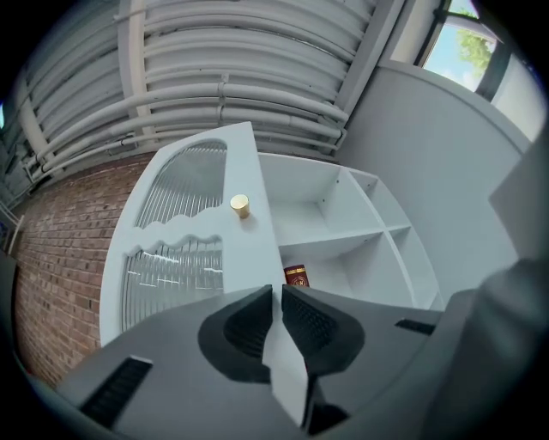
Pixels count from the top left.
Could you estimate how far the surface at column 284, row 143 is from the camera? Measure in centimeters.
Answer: 109.1 cm
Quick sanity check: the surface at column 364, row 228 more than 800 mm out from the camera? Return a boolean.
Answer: false
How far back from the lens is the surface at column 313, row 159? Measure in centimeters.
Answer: 117.2 cm
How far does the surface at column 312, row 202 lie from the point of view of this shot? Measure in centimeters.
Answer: 67.0 cm
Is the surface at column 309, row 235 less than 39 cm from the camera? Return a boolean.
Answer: false
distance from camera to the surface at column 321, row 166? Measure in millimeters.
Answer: 488 mm
